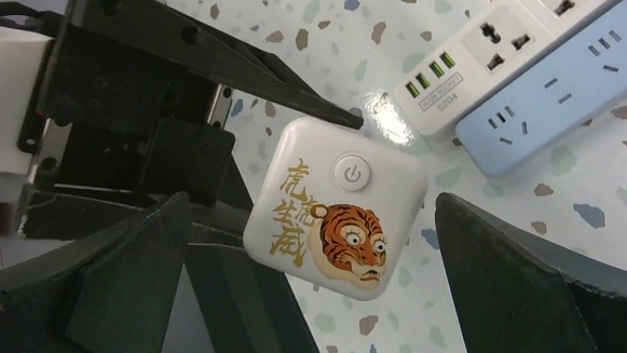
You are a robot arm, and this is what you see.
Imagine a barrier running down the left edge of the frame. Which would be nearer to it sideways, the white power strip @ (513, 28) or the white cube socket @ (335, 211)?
The white cube socket

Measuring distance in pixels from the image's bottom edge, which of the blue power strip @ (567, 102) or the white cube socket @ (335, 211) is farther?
The blue power strip

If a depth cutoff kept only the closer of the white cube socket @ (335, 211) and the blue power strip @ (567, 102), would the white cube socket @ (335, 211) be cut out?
No

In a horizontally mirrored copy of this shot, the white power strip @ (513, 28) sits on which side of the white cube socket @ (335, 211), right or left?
Left

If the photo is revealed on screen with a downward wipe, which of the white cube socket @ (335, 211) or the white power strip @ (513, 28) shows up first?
The white power strip

